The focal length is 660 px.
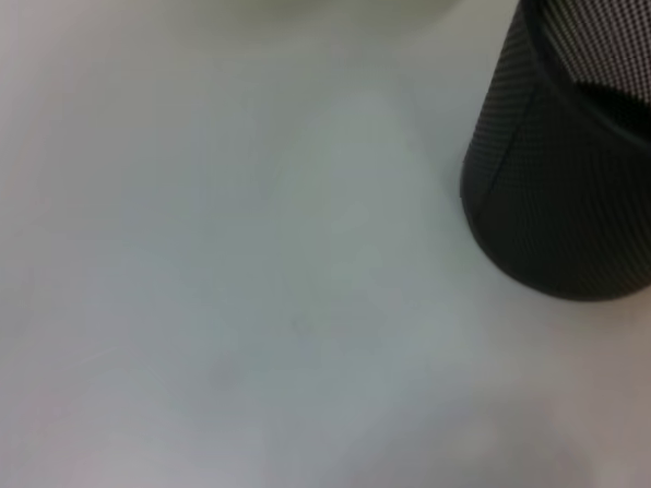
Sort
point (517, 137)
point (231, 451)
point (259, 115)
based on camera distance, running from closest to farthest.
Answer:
1. point (517, 137)
2. point (231, 451)
3. point (259, 115)

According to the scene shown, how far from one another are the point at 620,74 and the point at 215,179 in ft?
0.483

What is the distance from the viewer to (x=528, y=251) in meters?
0.206

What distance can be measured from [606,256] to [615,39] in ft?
0.250

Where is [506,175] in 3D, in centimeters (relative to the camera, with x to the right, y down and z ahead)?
(5.1, -2.0, 18.8)

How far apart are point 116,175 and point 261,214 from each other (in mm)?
57

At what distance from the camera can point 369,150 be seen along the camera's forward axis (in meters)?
0.246

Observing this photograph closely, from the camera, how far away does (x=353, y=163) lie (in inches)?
9.62

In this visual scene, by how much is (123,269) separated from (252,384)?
6.2 cm

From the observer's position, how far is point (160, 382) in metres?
0.221

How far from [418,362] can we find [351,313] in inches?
1.10

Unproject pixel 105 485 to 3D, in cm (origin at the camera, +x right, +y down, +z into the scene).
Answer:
(-6.9, 7.6, 21.0)

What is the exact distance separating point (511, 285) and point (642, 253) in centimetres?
5.0

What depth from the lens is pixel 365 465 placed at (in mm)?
208

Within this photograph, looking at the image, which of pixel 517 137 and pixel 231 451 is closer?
pixel 517 137

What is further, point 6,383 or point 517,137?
point 6,383

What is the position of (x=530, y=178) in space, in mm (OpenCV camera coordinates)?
(55, -17, 176)

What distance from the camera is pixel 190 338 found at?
0.740ft

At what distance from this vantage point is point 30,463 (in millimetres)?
214

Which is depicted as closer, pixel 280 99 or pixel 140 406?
pixel 140 406

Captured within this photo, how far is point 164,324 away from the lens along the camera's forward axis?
0.228 m

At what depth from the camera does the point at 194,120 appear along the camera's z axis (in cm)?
25.4

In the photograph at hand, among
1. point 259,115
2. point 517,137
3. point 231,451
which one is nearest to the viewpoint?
point 517,137
